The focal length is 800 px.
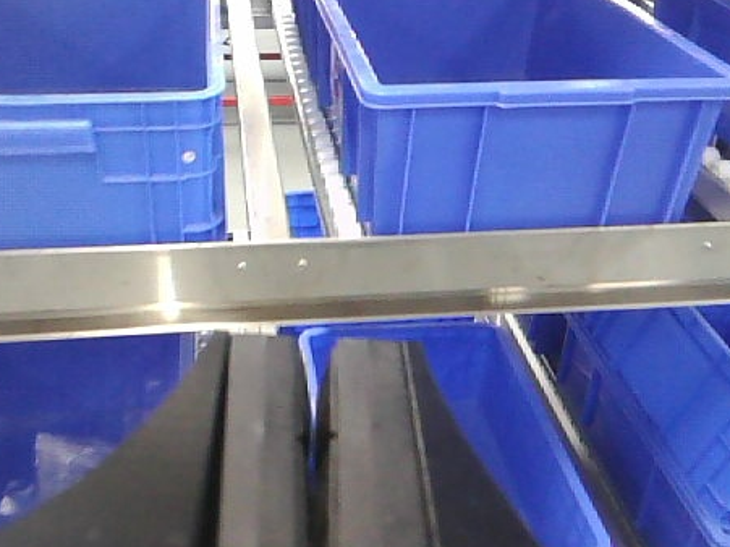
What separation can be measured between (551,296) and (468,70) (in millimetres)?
514

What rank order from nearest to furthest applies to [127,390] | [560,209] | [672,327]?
[560,209], [672,327], [127,390]

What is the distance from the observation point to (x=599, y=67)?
96.9cm

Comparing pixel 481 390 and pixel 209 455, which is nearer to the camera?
pixel 209 455

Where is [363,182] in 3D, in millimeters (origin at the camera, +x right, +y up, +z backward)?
(-1, 87, -755)

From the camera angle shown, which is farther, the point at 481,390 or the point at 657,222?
the point at 481,390

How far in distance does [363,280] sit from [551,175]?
0.201 metres

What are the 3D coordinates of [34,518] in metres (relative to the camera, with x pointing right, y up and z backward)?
(-0.029, -0.022, -0.070)

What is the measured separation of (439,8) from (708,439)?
2.111ft

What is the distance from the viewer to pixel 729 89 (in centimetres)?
72.8

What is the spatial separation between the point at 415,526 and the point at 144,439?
3.0 centimetres

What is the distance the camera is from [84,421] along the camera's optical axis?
1.208m

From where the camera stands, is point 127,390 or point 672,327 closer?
point 672,327

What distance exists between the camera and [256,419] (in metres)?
0.095

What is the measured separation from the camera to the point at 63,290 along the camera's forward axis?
0.666 metres

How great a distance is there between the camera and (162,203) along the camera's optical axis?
70.1 cm

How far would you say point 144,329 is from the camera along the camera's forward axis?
69.2cm

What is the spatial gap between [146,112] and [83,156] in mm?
65

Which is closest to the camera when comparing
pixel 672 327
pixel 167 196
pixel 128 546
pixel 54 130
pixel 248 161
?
pixel 128 546

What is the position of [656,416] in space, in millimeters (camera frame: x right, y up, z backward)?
(367, -180, -1074)

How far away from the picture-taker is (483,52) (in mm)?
1155

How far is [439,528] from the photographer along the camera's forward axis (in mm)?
79

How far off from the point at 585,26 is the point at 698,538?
2.031 feet
